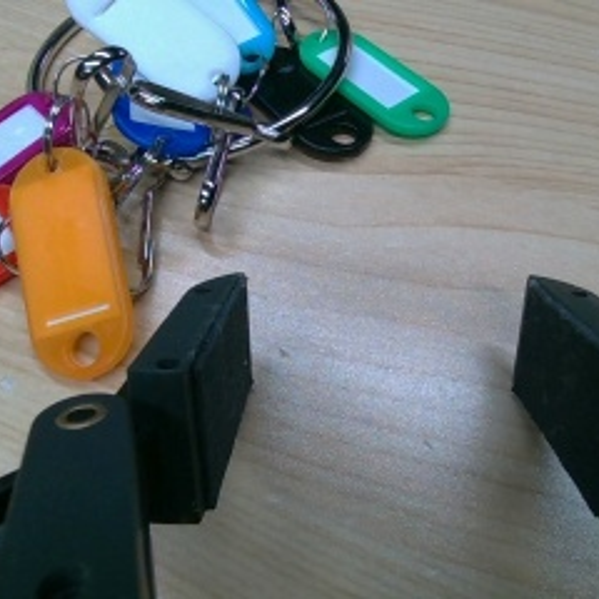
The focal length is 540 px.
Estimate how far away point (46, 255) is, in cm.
10.8
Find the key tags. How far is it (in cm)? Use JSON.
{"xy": [76, 250], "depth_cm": 10.8}
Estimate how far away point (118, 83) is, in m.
0.115
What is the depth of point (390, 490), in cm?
10.1
